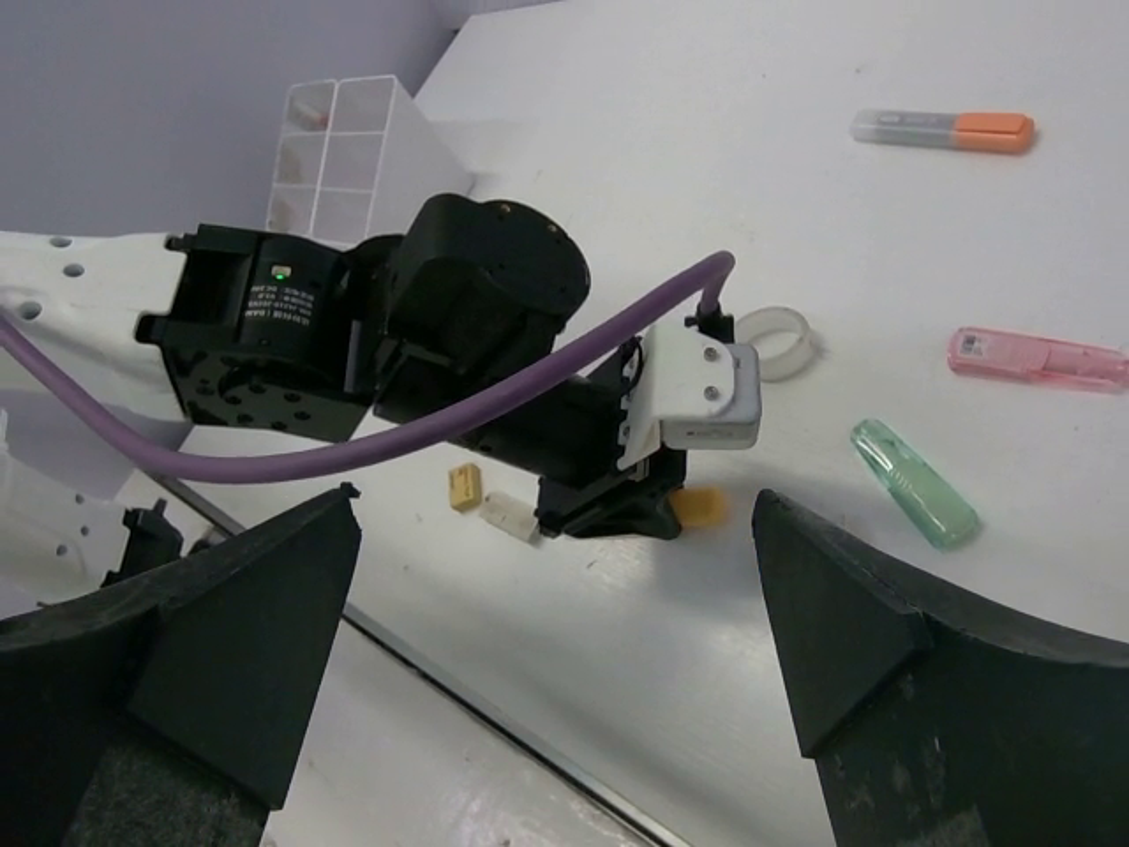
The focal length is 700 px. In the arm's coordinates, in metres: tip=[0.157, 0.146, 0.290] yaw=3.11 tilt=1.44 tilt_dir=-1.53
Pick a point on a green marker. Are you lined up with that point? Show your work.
Green marker: pixel (916, 482)
Going straight down, the gripper lands at: (829, 699)
Gap right in the picture ≈ 0.067 m
Gap up in the picture ≈ 0.103 m
Picture right, in the arm's axes = (cos(yaw), sin(yaw)) = (cos(3.11), sin(3.11)) = (-1.000, 0.032)
Picture up, in the arm's axes = (-sin(yaw), cos(yaw)) = (-0.032, -1.000)
Move = gap right × picture right + gap up × picture up = 0.067 × (-1.000, 0.032) + 0.103 × (-0.032, -1.000) = (-0.070, -0.101) m
Target = tip + move = (0.157, 0.146) + (-0.070, -0.101) = (0.087, 0.045) m
Length of the move = √((-0.070)² + (-0.101)²) = 0.123 m
Lined up (within 0.02 m)? 0.123 ≥ 0.02, so no
